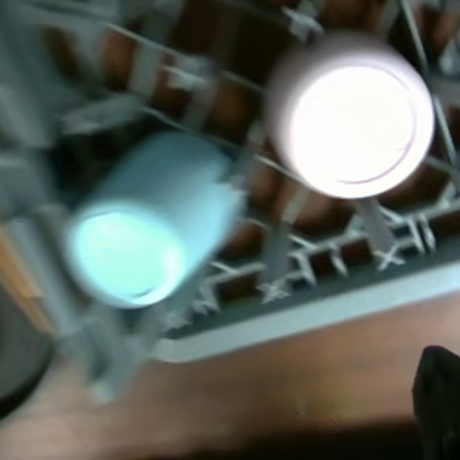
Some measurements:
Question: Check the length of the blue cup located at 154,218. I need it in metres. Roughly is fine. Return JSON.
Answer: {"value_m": 0.10}

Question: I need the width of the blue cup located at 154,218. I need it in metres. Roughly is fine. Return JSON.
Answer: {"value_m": 0.06}

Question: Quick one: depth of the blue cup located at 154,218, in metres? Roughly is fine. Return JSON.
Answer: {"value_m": 0.21}

